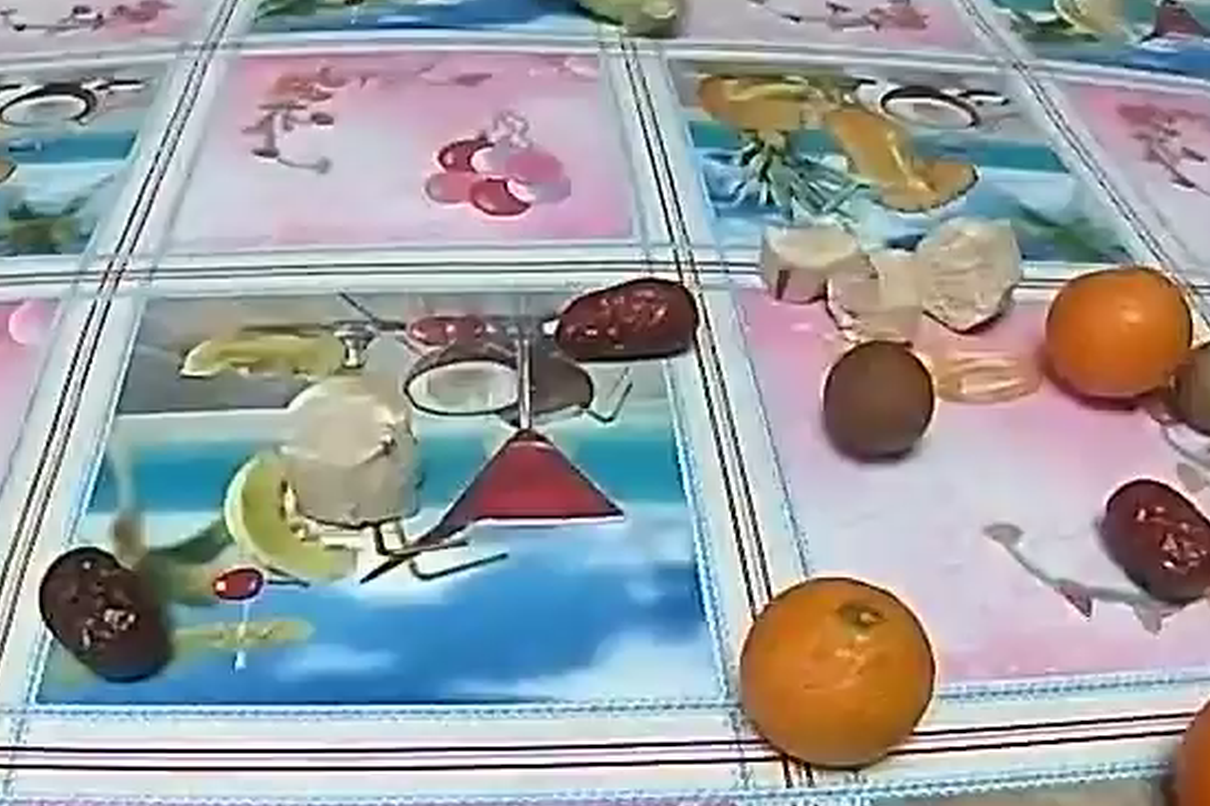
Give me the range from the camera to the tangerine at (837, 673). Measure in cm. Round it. Roughly 21 centimetres.
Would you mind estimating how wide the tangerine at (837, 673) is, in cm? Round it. About 3 centimetres.
